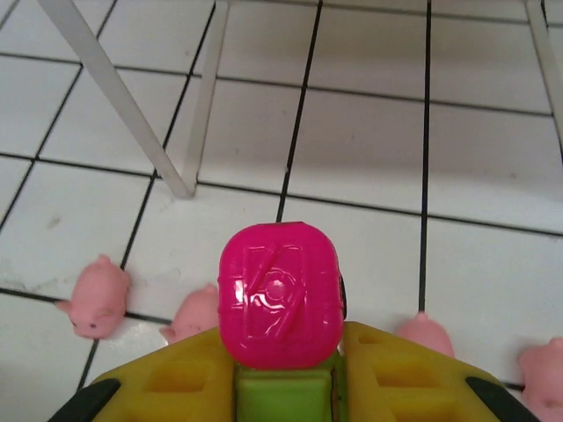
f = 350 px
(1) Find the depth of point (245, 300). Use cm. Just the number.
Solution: 6.6
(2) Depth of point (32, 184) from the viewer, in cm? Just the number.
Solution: 26.4
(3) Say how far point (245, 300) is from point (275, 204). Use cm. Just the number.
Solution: 18.6
